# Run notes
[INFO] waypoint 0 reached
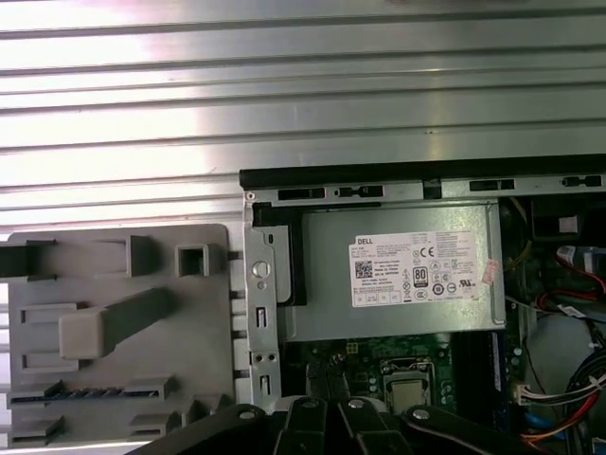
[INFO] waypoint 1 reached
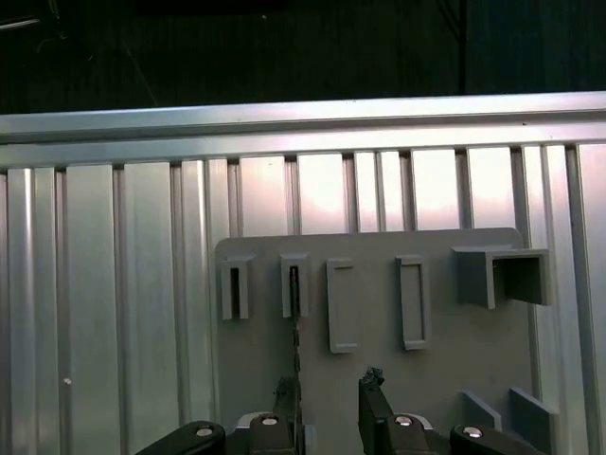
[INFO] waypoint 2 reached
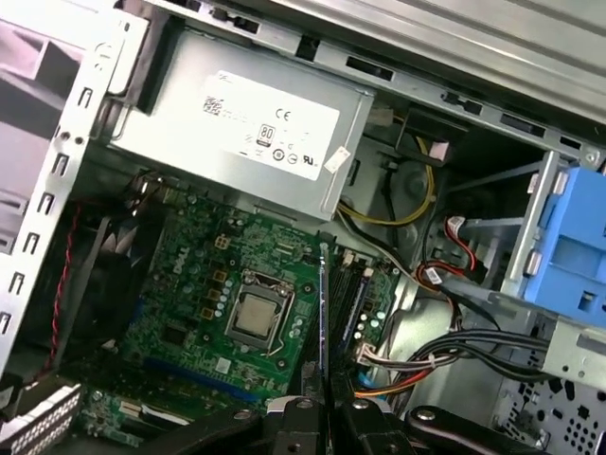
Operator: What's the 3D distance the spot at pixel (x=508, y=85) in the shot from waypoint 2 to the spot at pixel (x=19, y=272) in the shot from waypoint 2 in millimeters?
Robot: 277 millimetres or so.
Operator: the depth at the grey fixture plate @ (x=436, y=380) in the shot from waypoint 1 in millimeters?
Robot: Depth: 247 millimetres.
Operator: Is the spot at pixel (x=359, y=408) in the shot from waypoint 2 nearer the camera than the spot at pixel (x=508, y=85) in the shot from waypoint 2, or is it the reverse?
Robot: Should be the spot at pixel (x=359, y=408) in the shot from waypoint 2.
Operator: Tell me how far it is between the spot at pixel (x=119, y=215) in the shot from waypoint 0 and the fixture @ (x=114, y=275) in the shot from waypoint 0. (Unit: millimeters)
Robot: Just about 70 millimetres.
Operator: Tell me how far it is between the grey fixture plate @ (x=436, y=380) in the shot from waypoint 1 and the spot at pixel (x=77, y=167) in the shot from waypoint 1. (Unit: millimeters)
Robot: The distance is about 281 millimetres.
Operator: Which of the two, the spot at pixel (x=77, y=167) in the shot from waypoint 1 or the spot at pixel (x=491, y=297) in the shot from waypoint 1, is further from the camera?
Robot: The spot at pixel (x=77, y=167) in the shot from waypoint 1, by depth.
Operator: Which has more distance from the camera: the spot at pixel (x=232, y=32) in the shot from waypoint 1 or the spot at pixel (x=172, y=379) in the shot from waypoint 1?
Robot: The spot at pixel (x=232, y=32) in the shot from waypoint 1, it's more distant.
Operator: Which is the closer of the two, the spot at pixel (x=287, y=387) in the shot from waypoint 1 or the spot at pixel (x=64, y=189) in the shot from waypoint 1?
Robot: That's the spot at pixel (x=287, y=387) in the shot from waypoint 1.
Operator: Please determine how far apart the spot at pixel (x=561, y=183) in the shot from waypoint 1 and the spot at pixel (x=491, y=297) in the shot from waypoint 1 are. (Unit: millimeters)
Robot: Best guess: 116 millimetres.
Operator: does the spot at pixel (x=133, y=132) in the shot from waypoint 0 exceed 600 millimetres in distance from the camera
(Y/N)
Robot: N.
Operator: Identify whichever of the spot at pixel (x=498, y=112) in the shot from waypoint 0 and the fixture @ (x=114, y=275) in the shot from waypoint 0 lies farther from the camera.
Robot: That's the spot at pixel (x=498, y=112) in the shot from waypoint 0.
